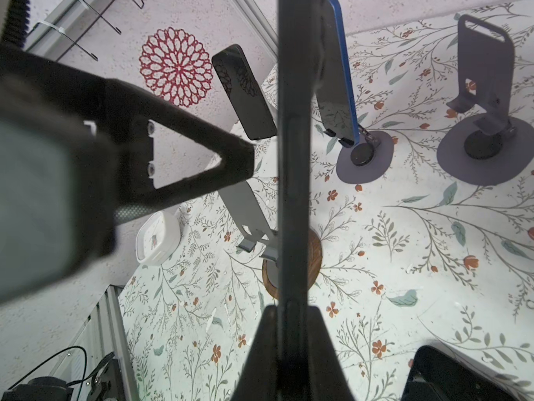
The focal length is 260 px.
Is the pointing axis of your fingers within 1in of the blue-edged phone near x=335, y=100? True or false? false
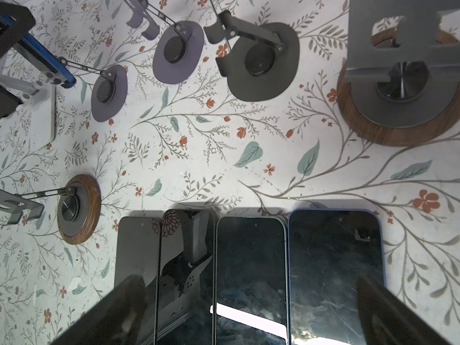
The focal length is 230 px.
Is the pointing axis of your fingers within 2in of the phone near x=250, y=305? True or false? false
